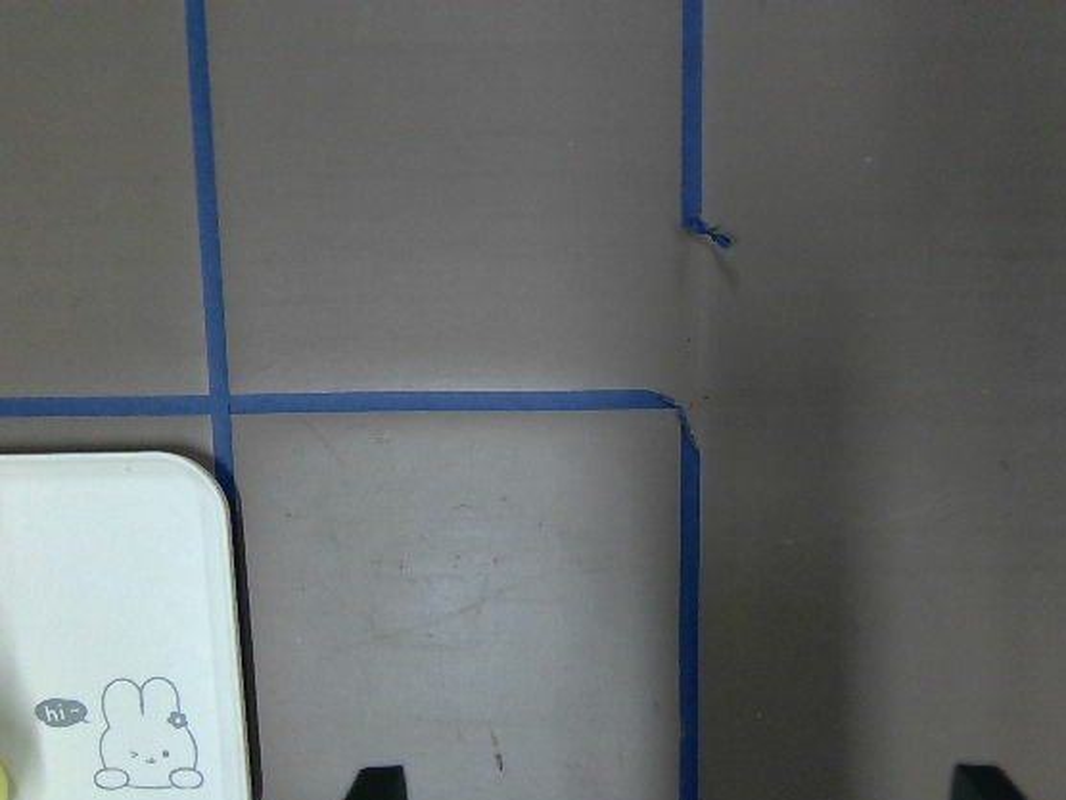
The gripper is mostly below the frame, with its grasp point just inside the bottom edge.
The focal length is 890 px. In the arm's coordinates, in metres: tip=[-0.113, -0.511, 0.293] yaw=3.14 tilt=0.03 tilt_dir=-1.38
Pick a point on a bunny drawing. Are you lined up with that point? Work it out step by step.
Bunny drawing: pixel (146, 743)
Where the gripper would land: (650, 524)
Gap right in the picture ≈ -0.273 m
Gap up in the picture ≈ -0.114 m
Picture right, in the arm's axes = (cos(yaw), sin(yaw)) = (cos(3.14), sin(3.14)) = (-1.000, 0.002)
Picture up, in the arm's axes = (-sin(yaw), cos(yaw)) = (-0.002, -1.000)
Move = gap right · picture right + gap up · picture up = -0.273 · (-1.000, 0.002) + (-0.114) · (-0.002, -1.000) = (0.273, 0.113) m
Goal = tip + move = (-0.113, -0.511) + (0.273, 0.113) = (0.160, -0.398) m
Distance to move = √(0.273² + 0.113²) = 0.295 m
Lined up (within 0.02 m)? 0.295 ≥ 0.02, so no
